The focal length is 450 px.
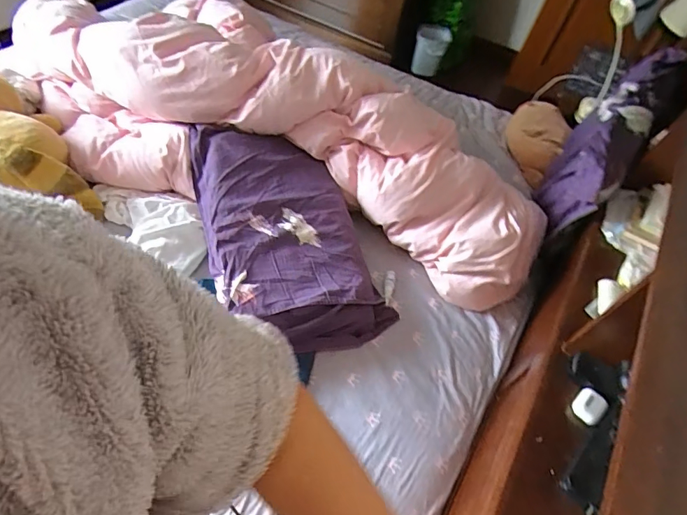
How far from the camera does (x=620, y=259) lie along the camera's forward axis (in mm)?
1052

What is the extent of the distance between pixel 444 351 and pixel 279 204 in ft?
1.769

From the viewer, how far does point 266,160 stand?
1179 mm

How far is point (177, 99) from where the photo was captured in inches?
44.13

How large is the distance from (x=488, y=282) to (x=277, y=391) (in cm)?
91.7

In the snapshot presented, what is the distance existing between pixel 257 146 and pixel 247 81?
158 millimetres

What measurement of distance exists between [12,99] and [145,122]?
0.328m

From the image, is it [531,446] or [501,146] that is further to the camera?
[501,146]

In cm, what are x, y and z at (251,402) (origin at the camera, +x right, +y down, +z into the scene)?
(-5.7, 8.9, 27.3)

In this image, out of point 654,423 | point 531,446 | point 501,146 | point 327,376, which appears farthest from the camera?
point 501,146

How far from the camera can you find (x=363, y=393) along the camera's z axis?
39.26 inches

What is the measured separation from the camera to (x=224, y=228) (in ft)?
3.507

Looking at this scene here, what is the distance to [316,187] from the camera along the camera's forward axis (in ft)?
3.897

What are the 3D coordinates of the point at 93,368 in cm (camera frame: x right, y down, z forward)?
(-8.9, 4.0, 15.3)

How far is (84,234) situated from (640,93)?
4.806ft

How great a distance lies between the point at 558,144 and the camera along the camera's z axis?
1559 mm

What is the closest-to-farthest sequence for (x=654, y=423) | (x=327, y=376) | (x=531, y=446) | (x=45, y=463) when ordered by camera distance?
(x=45, y=463)
(x=654, y=423)
(x=531, y=446)
(x=327, y=376)

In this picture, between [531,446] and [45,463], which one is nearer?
[45,463]

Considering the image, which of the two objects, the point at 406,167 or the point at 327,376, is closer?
the point at 327,376

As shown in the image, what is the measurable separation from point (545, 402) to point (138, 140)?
1.107 m

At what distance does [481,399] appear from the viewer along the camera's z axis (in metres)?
1.039

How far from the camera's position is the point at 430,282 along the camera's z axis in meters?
1.202

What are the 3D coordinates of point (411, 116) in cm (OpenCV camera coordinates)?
(17.1, -36.0, 118.9)
